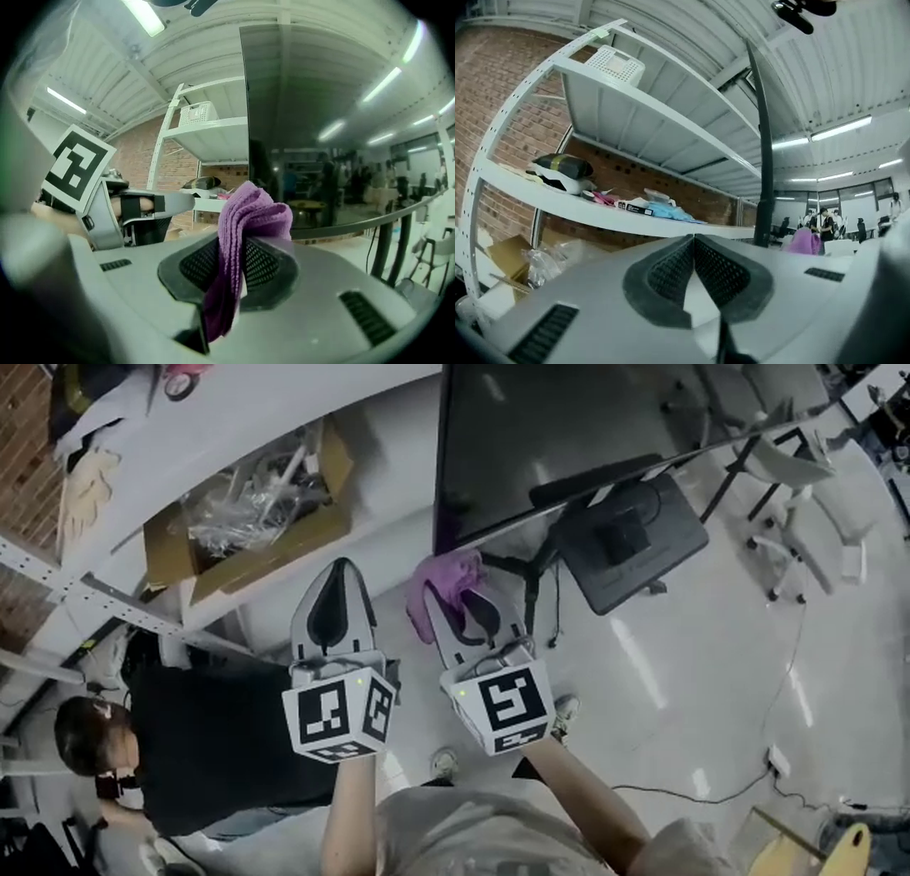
(1) Of the point at (715, 142) and the point at (751, 140), which has the smaller depth?
Solution: the point at (715, 142)
(2) How far is the point at (751, 140) away from the point at (642, 127)?
Solution: 103.8 centimeters
(3) How far from the point at (579, 173) is the point at (675, 177)?
Solution: 82.3 centimeters
(4) Is the point at (642, 127) in excess of 40 centimeters from the lens? (Y/N)
Solution: Y
(5) Estimate depth: the point at (579, 173).
Solution: 49.2 centimeters
(6) Is it the point at (675, 177) or the point at (659, 105) that's farther from the camera?
Solution: the point at (675, 177)
